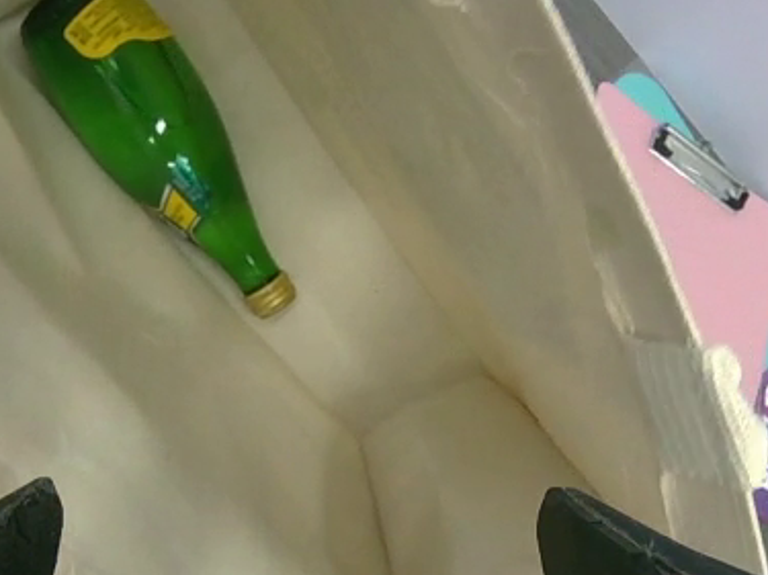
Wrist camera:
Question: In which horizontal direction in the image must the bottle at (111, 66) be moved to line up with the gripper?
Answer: Right

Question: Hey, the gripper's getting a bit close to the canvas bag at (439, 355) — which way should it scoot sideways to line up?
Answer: Right

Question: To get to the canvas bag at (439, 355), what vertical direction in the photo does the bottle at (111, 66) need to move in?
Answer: Down

